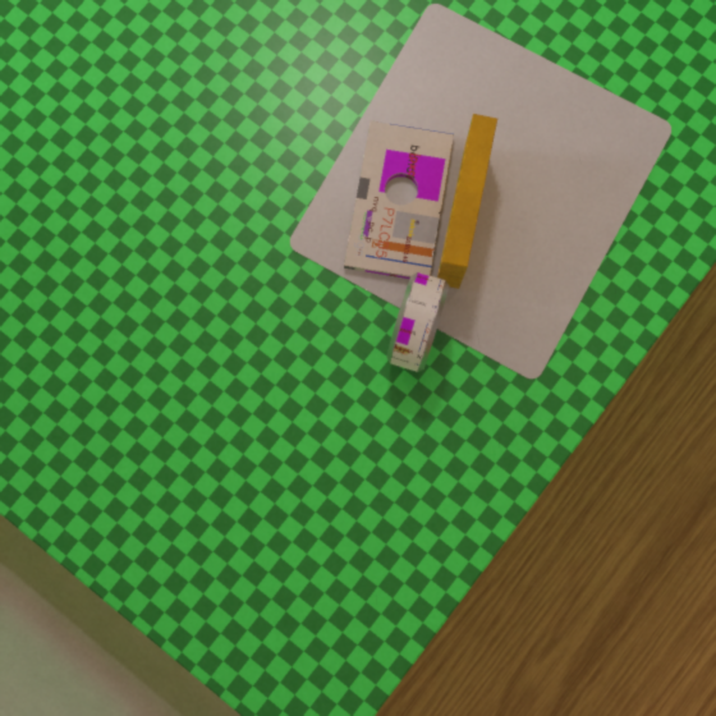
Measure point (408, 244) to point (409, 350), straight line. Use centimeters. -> 12.6
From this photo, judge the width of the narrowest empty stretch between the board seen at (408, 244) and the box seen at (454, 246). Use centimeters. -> 0.7
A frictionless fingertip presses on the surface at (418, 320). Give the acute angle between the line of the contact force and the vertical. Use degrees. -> 9
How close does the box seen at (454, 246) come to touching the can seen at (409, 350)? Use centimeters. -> 0.6
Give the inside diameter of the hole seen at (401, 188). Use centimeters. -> 3.2
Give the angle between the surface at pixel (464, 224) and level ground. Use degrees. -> 0
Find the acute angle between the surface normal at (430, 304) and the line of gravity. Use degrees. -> 12
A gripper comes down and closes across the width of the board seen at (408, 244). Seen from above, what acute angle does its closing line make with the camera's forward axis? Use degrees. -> 80
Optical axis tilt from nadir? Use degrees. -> 9
